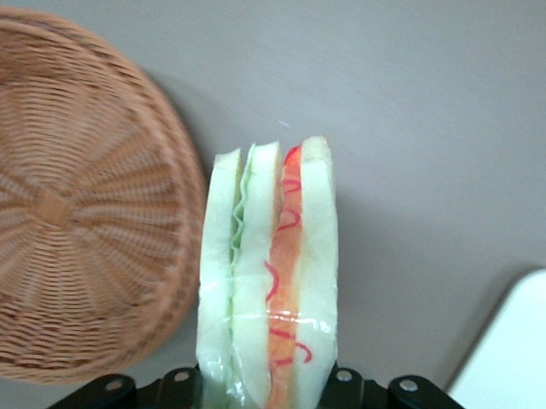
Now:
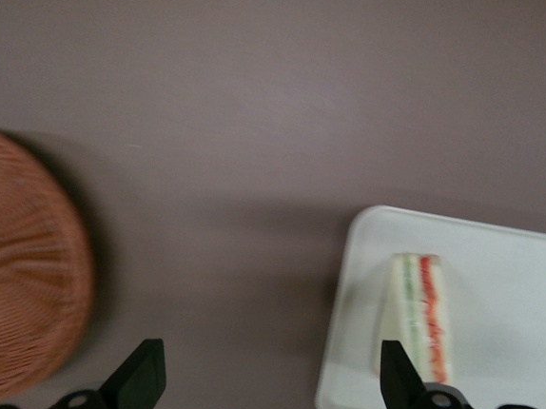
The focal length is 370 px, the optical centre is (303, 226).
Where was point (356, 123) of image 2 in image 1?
out of view
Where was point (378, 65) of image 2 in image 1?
out of view
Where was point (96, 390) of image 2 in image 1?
on the gripper
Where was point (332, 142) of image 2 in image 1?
[525, 182]
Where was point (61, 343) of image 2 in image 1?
[143, 342]
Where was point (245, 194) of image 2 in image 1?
[402, 216]
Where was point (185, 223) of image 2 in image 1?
hidden
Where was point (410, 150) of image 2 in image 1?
out of view
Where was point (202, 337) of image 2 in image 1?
hidden
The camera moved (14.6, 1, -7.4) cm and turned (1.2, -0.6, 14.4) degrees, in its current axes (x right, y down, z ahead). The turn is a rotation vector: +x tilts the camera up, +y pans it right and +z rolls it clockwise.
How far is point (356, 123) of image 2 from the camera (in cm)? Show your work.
Same point in image 1: out of view, so can't triangulate
Estimated depth ≈ 37.8 cm
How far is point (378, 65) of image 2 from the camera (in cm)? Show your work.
Same point in image 1: out of view, so can't triangulate
Estimated depth ≈ 36.7 cm
